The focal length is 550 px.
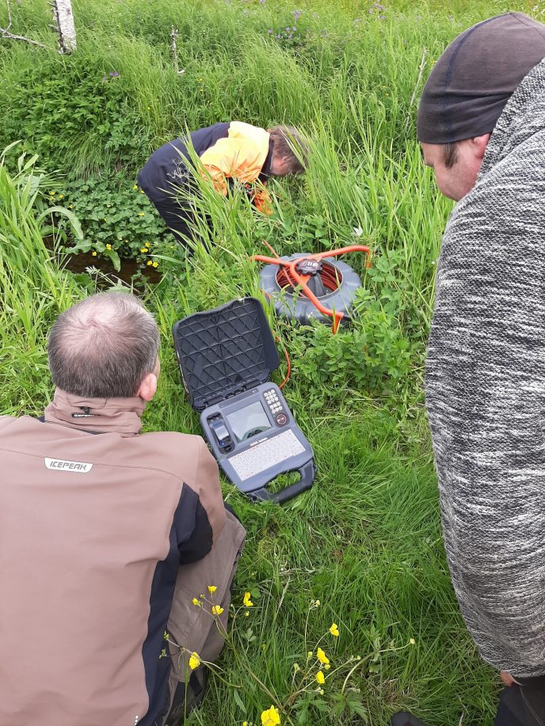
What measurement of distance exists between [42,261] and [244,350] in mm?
1446

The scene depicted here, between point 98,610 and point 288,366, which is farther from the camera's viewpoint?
point 288,366

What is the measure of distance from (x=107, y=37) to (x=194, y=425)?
461 centimetres

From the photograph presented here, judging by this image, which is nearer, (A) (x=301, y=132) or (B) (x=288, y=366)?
(B) (x=288, y=366)

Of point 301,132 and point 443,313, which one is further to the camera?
point 301,132

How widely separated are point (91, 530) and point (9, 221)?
8.12ft

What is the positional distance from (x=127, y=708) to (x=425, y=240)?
8.41 ft

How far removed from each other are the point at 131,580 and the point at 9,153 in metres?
4.44

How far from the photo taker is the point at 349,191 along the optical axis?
3217 mm

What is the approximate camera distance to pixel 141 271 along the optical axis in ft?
13.8

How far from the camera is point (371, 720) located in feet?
5.19

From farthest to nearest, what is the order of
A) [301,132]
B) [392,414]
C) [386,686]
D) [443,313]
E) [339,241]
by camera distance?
1. [301,132]
2. [339,241]
3. [392,414]
4. [386,686]
5. [443,313]

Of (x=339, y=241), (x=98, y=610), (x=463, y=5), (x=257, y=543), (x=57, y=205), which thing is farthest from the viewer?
(x=463, y=5)

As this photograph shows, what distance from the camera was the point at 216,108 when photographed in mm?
4715

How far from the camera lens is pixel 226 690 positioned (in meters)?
1.64

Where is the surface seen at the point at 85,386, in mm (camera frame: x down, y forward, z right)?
(62, 1421, -485)

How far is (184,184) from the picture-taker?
11.0 feet

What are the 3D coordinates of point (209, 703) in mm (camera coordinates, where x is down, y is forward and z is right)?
(1032, 1661, -191)

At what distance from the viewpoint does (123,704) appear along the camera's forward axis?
1.20 m

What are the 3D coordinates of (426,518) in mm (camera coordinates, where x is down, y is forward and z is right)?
(597, 2100, 590)

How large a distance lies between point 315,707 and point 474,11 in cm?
690

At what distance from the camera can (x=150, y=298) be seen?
123 inches

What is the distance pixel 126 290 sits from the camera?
3396mm
